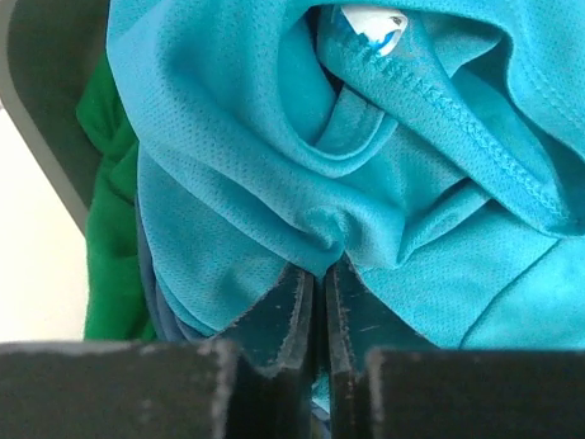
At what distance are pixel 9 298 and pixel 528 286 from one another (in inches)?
10.50

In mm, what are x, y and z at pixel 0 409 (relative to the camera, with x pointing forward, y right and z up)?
(33, -19, -12)

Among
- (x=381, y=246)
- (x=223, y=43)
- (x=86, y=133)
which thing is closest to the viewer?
(x=223, y=43)

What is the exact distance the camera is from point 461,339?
145mm

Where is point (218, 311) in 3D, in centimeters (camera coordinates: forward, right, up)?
(14.0, -2.0, -2.5)

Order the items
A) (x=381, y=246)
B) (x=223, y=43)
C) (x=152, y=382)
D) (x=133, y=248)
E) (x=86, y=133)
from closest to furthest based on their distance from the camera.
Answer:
(x=152, y=382) < (x=223, y=43) < (x=381, y=246) < (x=133, y=248) < (x=86, y=133)

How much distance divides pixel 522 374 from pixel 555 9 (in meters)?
0.142

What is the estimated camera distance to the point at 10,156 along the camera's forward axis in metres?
0.288

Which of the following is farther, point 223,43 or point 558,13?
point 558,13

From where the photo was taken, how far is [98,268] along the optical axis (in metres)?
0.195

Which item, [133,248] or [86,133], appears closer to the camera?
[133,248]

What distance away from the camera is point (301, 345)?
7.8 cm

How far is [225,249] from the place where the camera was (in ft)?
0.442

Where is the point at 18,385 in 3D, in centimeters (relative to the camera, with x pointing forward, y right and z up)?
(3.4, -1.8, -1.1)

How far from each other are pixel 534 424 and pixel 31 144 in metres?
0.234

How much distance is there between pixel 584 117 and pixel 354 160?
0.242 ft

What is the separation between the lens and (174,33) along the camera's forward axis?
105mm

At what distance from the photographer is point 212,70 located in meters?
0.109

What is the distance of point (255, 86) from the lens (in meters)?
0.109

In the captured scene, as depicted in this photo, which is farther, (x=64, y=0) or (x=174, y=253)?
(x=64, y=0)

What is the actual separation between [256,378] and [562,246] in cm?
13.7

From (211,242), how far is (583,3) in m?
0.132

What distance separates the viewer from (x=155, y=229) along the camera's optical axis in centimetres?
13.9
